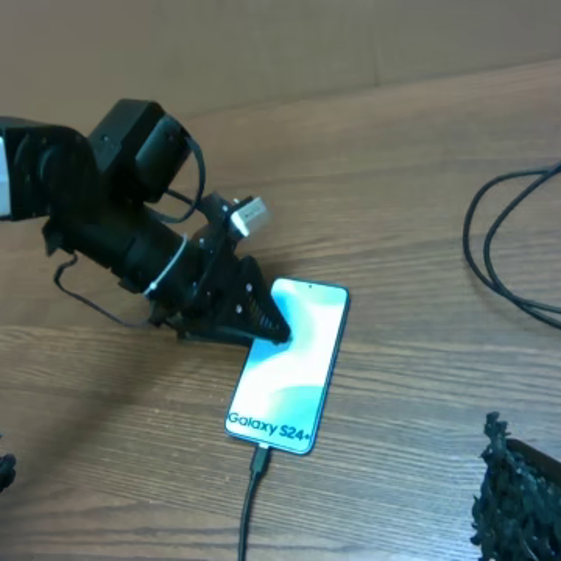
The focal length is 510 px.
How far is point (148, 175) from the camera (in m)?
0.392
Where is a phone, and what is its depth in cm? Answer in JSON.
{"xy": [282, 388], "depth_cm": 43.5}
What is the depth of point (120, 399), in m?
0.494
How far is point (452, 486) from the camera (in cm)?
35.4
